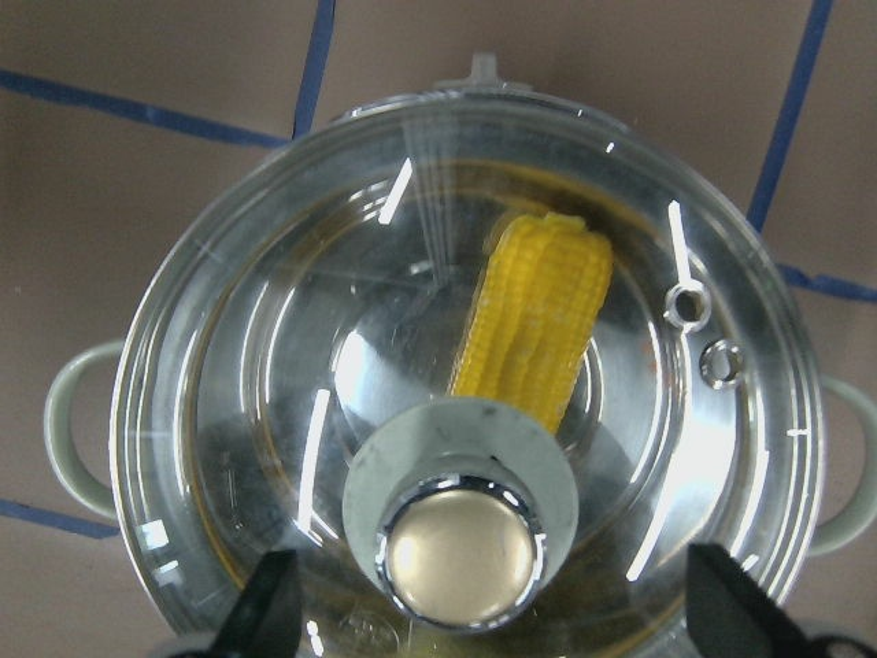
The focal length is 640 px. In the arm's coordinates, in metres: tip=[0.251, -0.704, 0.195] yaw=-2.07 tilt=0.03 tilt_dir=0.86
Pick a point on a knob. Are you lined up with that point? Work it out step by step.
Knob: at (459, 557)
Going straight down, the gripper lands at: (488, 558)
Gap right in the image ≈ -0.007 m
Gap up in the image ≈ 0.001 m
Image right, in the arm's axes = (cos(yaw), sin(yaw)) = (cos(-2.07), sin(-2.07)) = (-0.479, -0.878)
Image up, in the arm's axes = (-sin(yaw), cos(yaw)) = (0.878, -0.479)
Move = gap right · image right + gap up · image up = -0.007 · (-0.479, -0.878) + 0.001 · (0.878, -0.479) = (0.004, 0.006) m
Goal = tip + move = (0.251, -0.704) + (0.004, 0.006) = (0.255, -0.698) m
Length of the move = √(0.004² + 0.006²) = 0.007 m
Lined up (within 0.02 m)? 0.007 < 0.02, so yes
